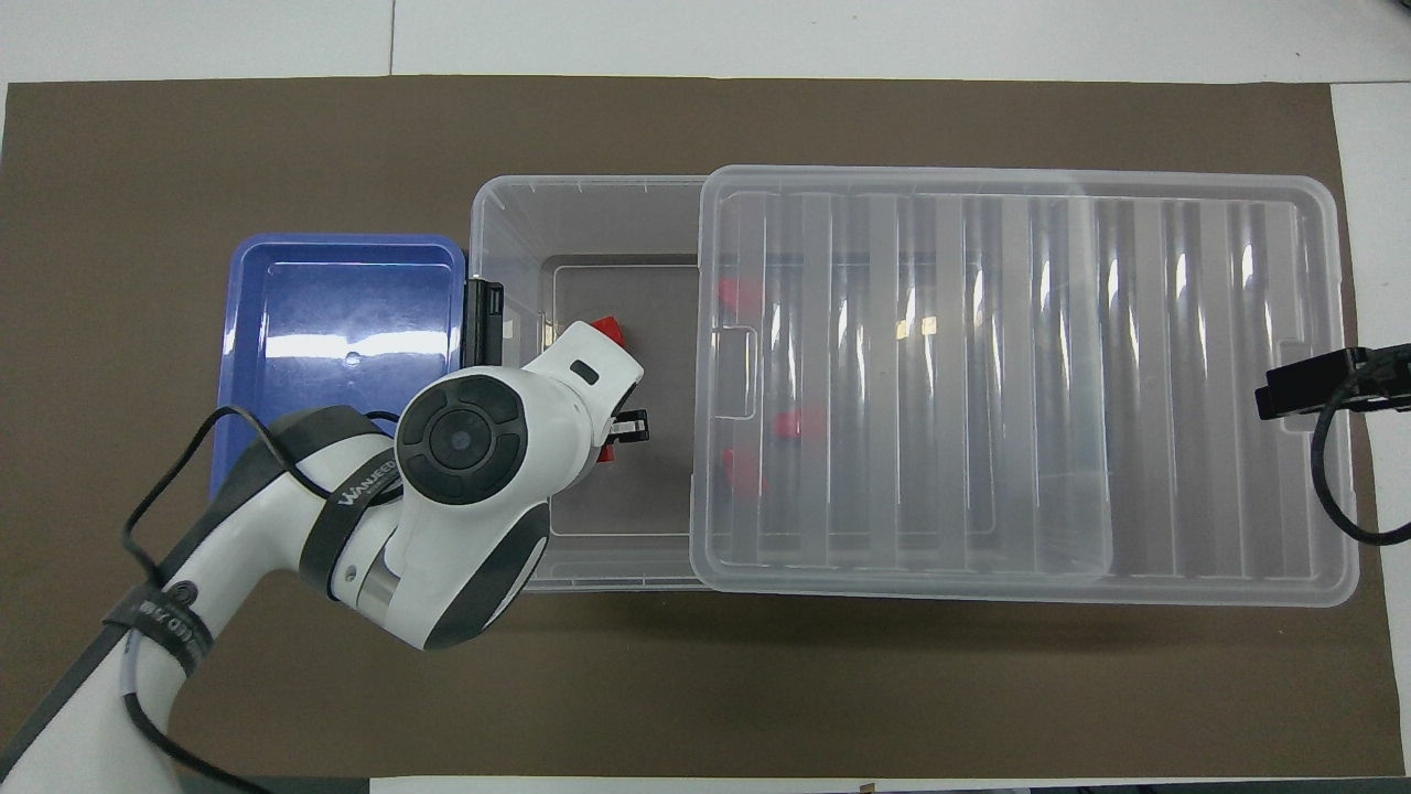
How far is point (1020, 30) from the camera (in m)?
0.909
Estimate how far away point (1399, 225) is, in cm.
87.9
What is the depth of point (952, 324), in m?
0.686
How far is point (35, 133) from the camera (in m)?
0.900
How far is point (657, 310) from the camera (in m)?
0.870
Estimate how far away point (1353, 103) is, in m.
0.895
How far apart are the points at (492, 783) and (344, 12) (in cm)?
91.1
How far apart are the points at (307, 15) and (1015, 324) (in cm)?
89.4
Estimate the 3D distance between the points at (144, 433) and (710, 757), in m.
0.727
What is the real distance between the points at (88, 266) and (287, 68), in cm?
32.6
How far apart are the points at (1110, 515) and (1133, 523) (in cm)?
1.9
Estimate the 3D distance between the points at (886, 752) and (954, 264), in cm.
52.0
